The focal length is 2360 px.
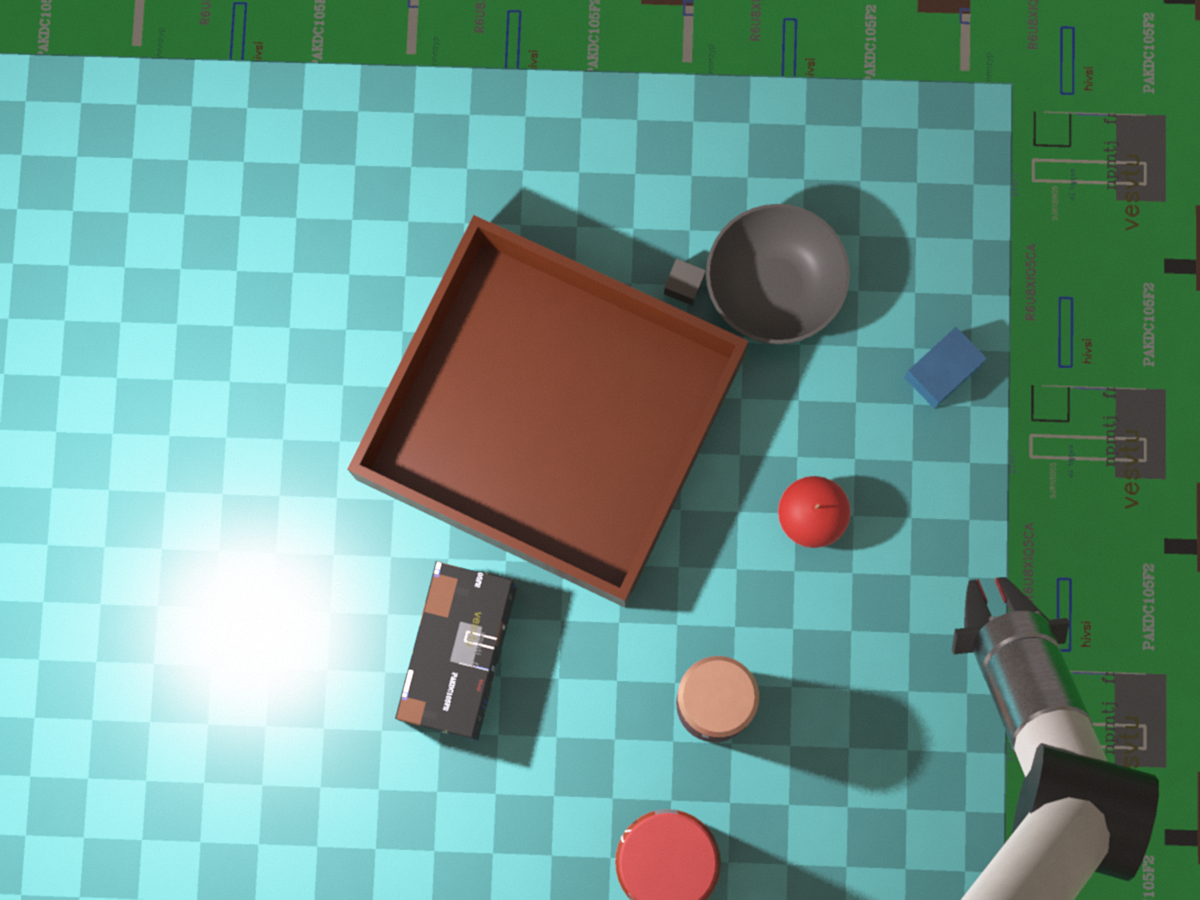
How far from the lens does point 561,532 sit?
2.057 m

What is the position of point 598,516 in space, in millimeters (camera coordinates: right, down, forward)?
(-1, 58, 2059)

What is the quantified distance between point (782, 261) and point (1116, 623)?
1088 millimetres

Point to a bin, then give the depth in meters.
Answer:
(548, 410), 2.075 meters

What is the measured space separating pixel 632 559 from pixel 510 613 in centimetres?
11.6

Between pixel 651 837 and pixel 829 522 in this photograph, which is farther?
pixel 829 522

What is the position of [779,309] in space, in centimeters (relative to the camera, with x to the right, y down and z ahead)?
(15.9, -12.4, 208.5)

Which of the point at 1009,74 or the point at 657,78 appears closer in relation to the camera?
the point at 657,78

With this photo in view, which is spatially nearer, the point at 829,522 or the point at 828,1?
the point at 829,522

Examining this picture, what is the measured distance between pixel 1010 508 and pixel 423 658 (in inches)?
48.81

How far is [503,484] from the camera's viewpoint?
206.5cm

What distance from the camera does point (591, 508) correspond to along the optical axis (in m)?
2.060

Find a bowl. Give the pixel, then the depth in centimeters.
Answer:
(777, 273), 209.0 centimeters

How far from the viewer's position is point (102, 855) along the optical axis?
2.023 meters

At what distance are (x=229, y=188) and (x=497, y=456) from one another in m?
0.345

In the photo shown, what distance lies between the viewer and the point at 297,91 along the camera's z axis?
6.988 feet

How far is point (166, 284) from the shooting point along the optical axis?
210.3cm

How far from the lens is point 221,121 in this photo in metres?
2.127

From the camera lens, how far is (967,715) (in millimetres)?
2028
